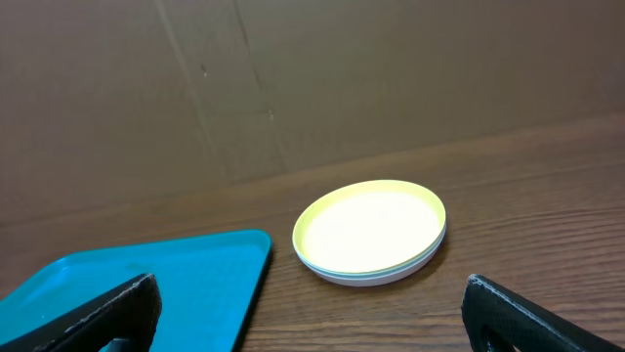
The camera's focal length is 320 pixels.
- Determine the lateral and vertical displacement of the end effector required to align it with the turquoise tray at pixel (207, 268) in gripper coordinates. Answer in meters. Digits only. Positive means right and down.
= [-0.141, 0.224]
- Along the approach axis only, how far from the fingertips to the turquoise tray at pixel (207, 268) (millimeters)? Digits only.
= 267
